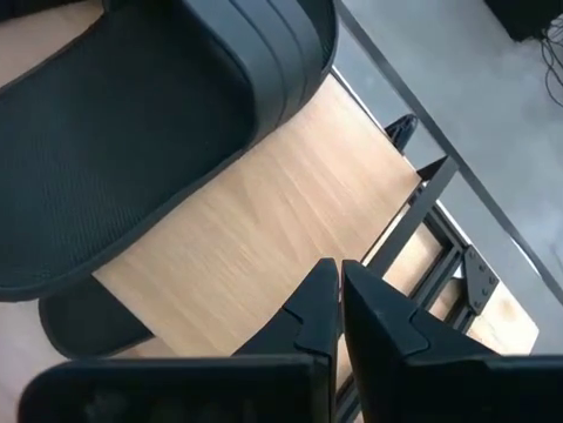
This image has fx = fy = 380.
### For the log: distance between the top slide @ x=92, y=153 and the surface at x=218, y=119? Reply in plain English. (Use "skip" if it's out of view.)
It comes to 6.3 cm.

